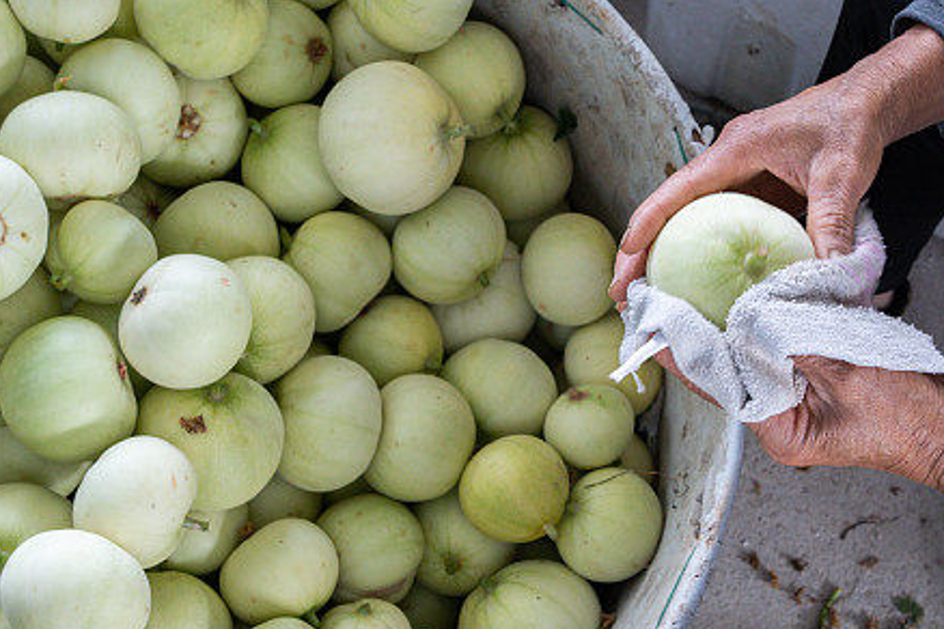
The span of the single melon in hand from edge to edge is 82 mm.
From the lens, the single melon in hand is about 983 mm away.
